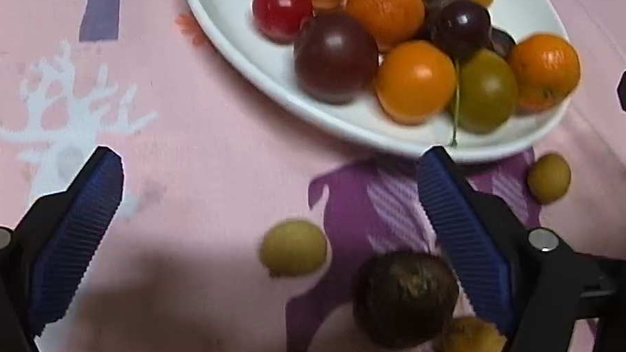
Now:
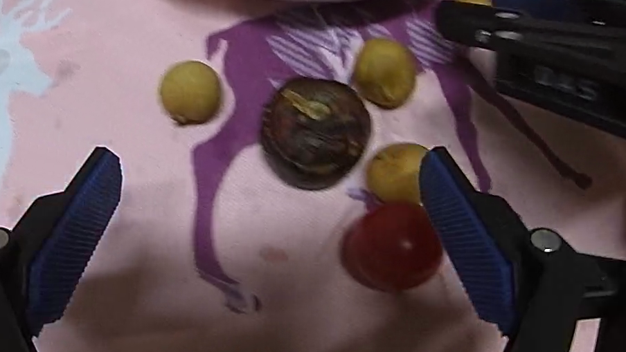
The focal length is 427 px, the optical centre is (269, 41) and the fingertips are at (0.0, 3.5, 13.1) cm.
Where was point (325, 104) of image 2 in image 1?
[426, 280]
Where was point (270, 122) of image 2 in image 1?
[369, 288]
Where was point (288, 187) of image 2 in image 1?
[373, 345]
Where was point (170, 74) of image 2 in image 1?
[276, 230]
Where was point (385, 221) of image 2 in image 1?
out of view
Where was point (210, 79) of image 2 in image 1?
[320, 245]
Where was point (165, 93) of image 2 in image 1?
[268, 248]
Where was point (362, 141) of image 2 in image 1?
[449, 313]
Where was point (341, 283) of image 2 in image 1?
out of view
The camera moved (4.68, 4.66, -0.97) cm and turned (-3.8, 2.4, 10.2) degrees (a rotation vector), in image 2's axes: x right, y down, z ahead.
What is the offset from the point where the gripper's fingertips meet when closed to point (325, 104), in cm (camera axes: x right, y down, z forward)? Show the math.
Match in image 1: (426, 280)
Lens distortion: too large to triangulate
Depth ≈ 15.2 cm
Right of the camera = (x - centre x) · depth / focal length = (325 - 269) · 15.2 / 427 = 2.0 cm
Down from the camera = (y - centre y) · depth / focal length = (104 - 41) · 15.2 / 427 = 2.2 cm
Offset = (right, down, depth) - fingertips = (2.0, 2.2, 15.2) - (0.0, 3.5, 13.1) = (2.0, -1.3, 2.1) cm
Between the fingers? no
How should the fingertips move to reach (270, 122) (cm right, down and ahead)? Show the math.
Match in image 1: (369, 288)
Lens distortion: too large to triangulate
Depth ≈ 14.7 cm
Right of the camera = (x - centre x) · depth / focal length = (270 - 269) · 14.7 / 427 = 0.0 cm
Down from the camera = (y - centre y) · depth / focal length = (122 - 41) · 14.7 / 427 = 2.8 cm
Offset = (right, down, depth) - fingertips = (0.0, 2.8, 14.7) - (0.0, 3.5, 13.1) = (0.0, -0.7, 1.6) cm
Between the fingers? no
